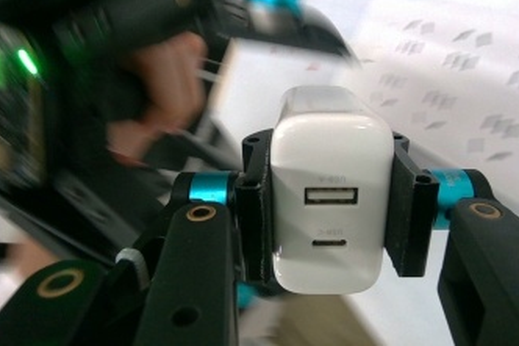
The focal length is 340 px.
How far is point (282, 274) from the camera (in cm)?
10.0
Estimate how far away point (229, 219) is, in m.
0.072
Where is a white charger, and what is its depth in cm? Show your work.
Pixel: (332, 141)
Edge pixels: (274, 190), (388, 190)
Size in pixels = 388 − 274 = 114 px
Physical size ≈ 3.1 cm
Depth = focal length × physical size ÷ size in pixels = 340 × 3.1 ÷ 114 = 9.2 cm
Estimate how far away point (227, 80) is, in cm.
55.1
